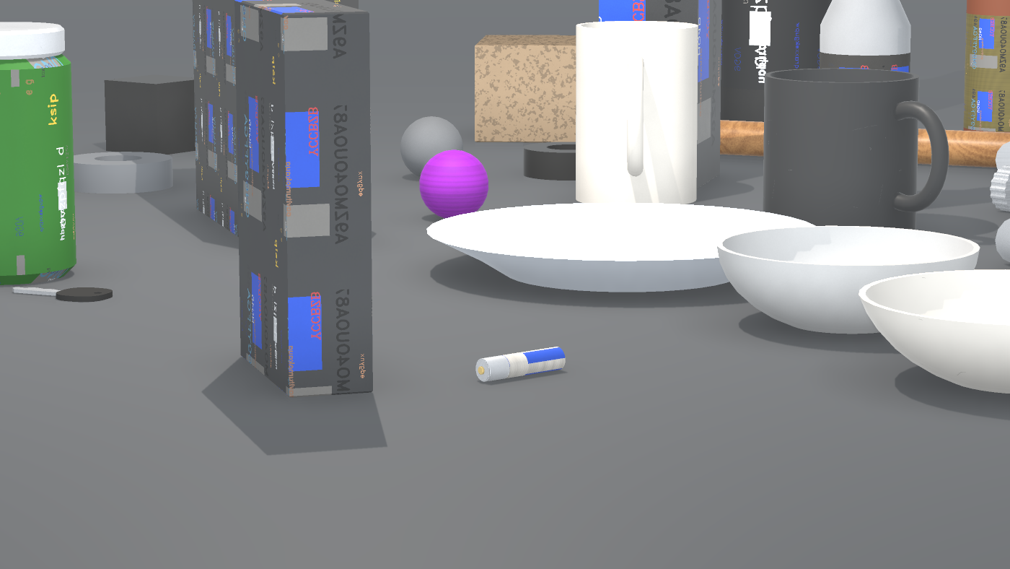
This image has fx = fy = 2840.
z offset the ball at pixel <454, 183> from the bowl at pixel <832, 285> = 0.4 meters
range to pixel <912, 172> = 1.7 meters
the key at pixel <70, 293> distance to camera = 1.5 meters
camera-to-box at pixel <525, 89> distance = 2.1 meters
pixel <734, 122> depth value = 2.1 meters
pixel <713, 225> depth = 1.6 meters
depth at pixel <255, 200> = 1.3 meters
